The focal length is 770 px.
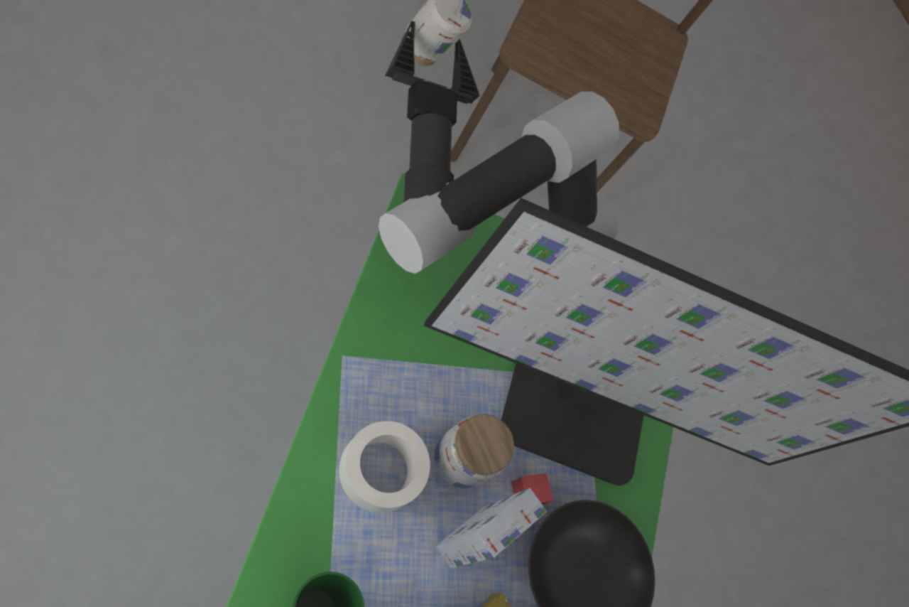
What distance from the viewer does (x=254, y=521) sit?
5.608 feet

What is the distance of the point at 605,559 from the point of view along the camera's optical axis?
1.100 meters

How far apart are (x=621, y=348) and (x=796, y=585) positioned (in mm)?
1499

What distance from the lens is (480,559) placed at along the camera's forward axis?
927 millimetres

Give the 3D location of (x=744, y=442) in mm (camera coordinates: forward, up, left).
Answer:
(1089, -196, -409)

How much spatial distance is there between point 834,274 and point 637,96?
109.9cm

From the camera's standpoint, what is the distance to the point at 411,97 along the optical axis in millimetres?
1013

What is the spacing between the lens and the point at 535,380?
1.167 m

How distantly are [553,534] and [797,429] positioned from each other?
35.4 cm

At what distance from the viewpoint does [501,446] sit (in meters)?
1.012

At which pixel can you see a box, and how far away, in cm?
(491, 529), 89.9 cm

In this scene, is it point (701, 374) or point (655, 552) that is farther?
point (655, 552)

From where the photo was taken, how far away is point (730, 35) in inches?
111.89

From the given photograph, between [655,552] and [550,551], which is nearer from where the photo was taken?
[550,551]

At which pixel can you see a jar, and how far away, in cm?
(439, 28), 101.6 cm

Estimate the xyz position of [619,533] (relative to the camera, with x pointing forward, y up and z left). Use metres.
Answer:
(1.097, -0.326, -0.234)

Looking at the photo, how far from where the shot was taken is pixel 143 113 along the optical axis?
1995 mm

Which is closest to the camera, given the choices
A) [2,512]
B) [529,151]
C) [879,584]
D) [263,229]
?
[529,151]

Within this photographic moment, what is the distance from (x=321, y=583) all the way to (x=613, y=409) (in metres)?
0.511
